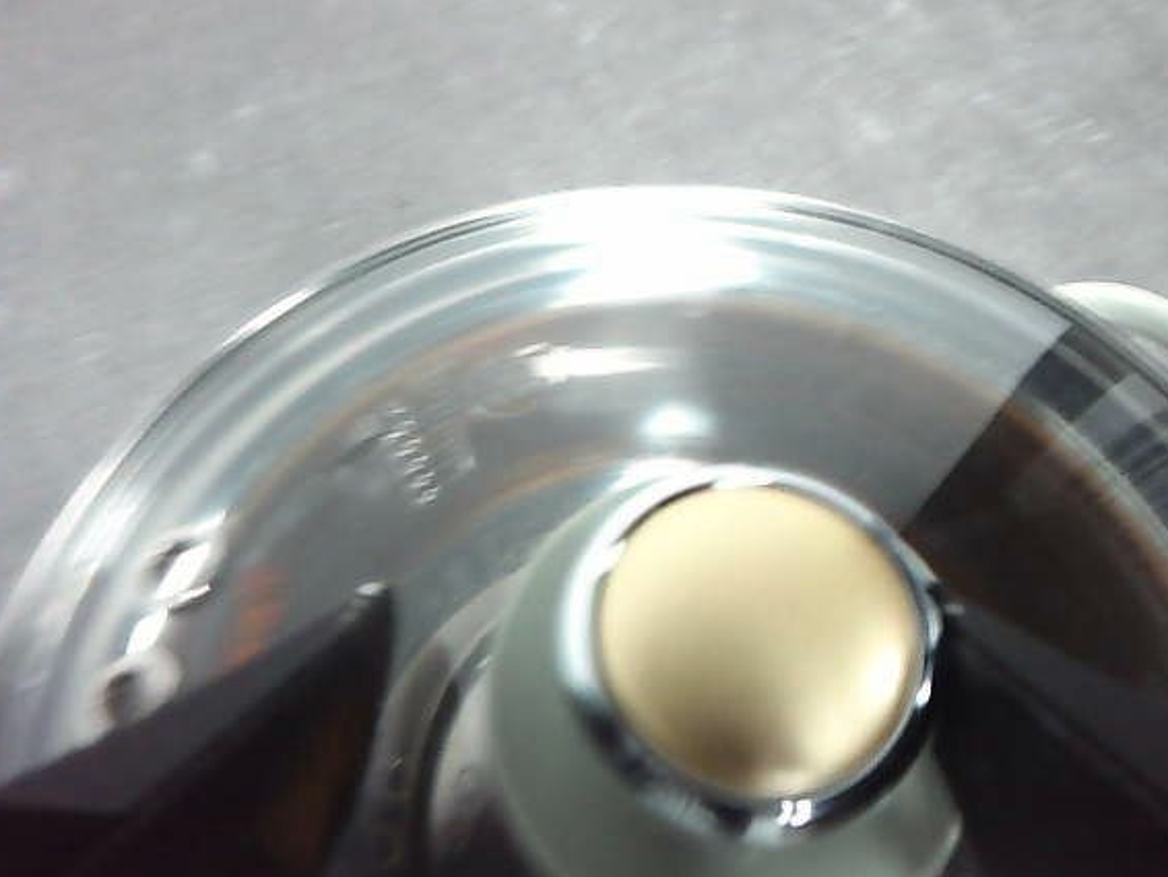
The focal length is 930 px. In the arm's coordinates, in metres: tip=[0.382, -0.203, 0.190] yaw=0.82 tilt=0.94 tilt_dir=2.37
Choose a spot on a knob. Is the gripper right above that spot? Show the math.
Knob: pixel (760, 642)
Spot straight below the gripper: (650, 614)
Offset right in the picture ≈ 0.012 m
Offset up in the picture ≈ -0.012 m
Picture right, in the arm's axes = (cos(yaw), sin(yaw)) = (cos(0.82), sin(0.82)) = (0.682, 0.731)
Picture up, in the arm's axes = (-sin(yaw), cos(yaw)) = (-0.731, 0.682)
Move = offset right × picture right + offset up × picture up = 0.012 × (0.682, 0.731) + (-0.012) × (-0.731, 0.682) = (0.017, 0.001) m
Goal = tip + move = (0.382, -0.203) + (0.017, 0.001) = (0.399, -0.202) m
Length of the move = √(0.017² + 0.001²) = 0.017 m
Lined up (within 0.02 m)? 0.017 < 0.02, so yes
